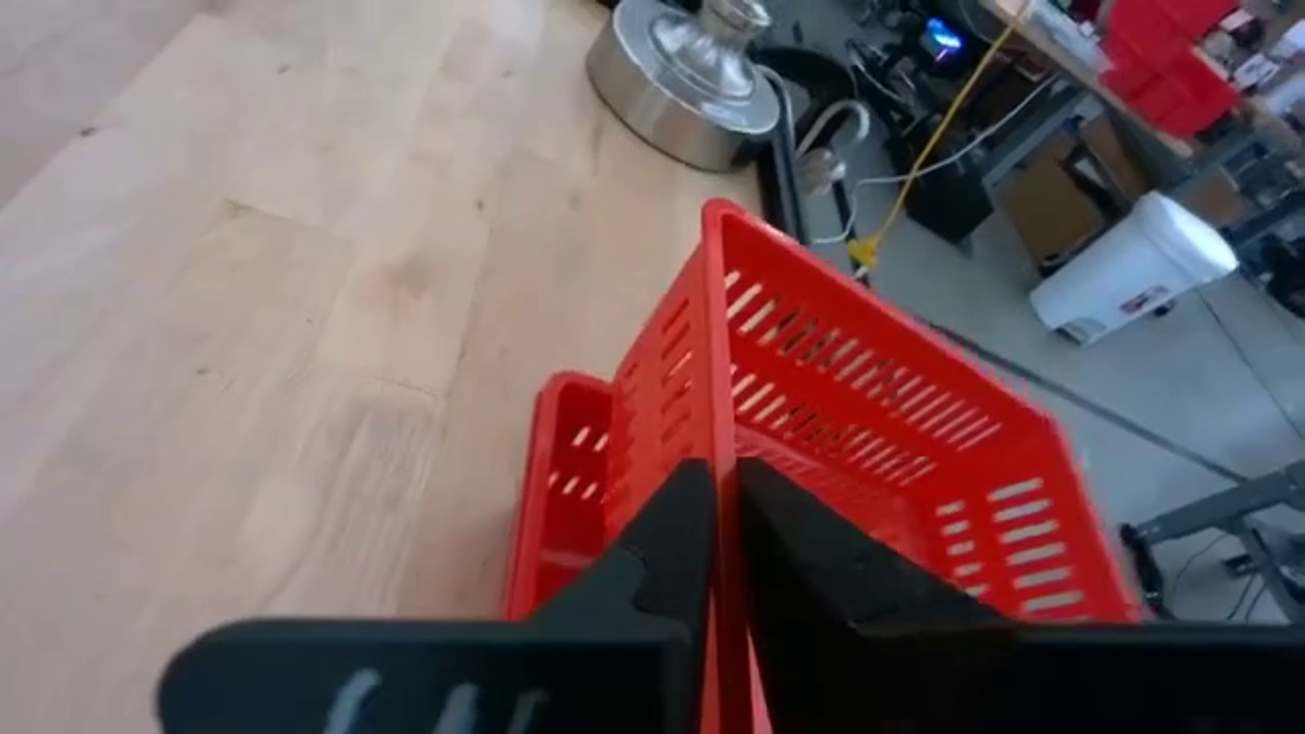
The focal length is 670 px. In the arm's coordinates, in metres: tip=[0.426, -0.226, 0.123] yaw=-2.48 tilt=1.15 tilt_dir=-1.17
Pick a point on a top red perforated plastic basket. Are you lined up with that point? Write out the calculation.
Top red perforated plastic basket: pixel (781, 370)
Spot straight below the gripper: (475, 684)
Gap right in the picture ≈ 0.048 m
Gap up in the picture ≈ 0.070 m
Picture right, in the arm's axes = (cos(yaw), sin(yaw)) = (cos(-2.48), sin(-2.48)) = (-0.789, -0.614)
Picture up, in the arm's axes = (-sin(yaw), cos(yaw)) = (0.614, -0.789)
Move = gap right · picture right + gap up · picture up = 0.048 · (-0.789, -0.614) + 0.070 · (0.614, -0.789) = (0.005, -0.085) m
New position = tip + move = (0.426, -0.226) + (0.005, -0.085) = (0.431, -0.311) m
Length of the move = √(0.005² + (-0.085)²) = 0.085 m
Lined up (within 0.02 m)? 0.085 ≥ 0.02, so no
